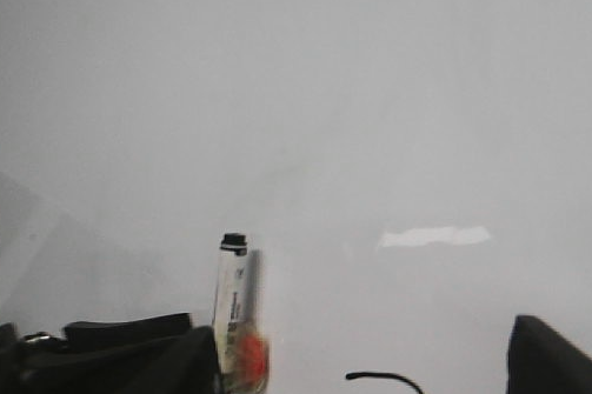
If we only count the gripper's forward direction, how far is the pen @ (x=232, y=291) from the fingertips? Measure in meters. Looks like 0.207 meters.
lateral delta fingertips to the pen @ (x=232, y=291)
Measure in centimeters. Looks like 7.6 centimeters to the left.
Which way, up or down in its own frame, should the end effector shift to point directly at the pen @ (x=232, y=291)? Move the gripper down.
